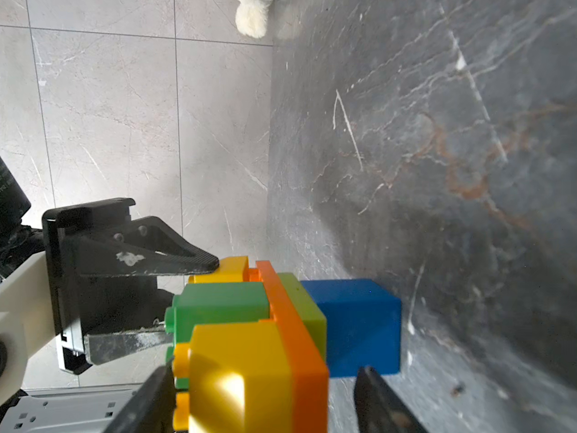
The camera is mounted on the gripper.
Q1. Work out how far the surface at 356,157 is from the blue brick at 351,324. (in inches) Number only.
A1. 3.5

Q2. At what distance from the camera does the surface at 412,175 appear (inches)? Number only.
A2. 5.2

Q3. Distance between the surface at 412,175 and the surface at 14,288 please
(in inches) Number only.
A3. 7.9

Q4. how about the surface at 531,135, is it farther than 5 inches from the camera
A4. no

